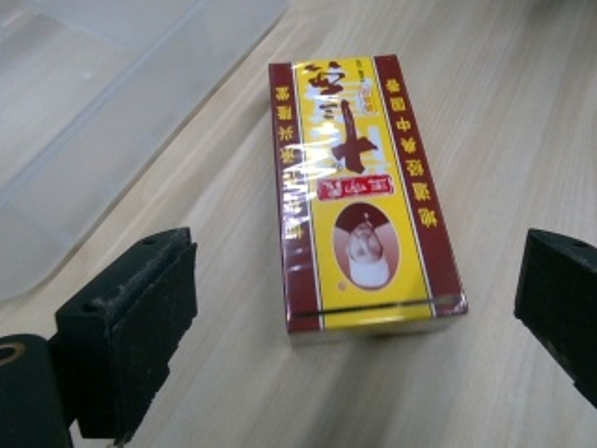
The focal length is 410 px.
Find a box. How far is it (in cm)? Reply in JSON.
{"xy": [372, 279], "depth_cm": 13.4}
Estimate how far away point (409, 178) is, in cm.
15.2
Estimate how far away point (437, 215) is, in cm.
14.5
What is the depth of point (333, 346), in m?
0.149
